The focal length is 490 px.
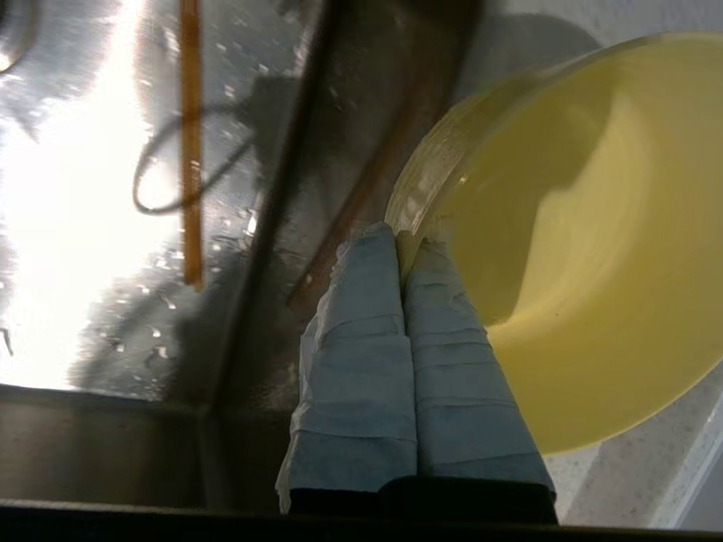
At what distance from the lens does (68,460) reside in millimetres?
359

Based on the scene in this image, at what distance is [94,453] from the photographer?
1.208 ft

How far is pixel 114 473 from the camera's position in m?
0.363

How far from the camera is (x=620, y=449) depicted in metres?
0.283

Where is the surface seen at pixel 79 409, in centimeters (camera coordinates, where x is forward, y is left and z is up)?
(38.9, 23.1, -11.3)

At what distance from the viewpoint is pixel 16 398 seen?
0.375 m

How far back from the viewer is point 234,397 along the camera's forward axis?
1.358 ft

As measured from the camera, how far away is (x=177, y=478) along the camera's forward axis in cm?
37.7

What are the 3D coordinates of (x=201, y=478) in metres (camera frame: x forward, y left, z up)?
(0.380, 0.127, -0.164)

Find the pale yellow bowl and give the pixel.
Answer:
(624, 226)

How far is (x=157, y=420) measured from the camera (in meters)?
0.409
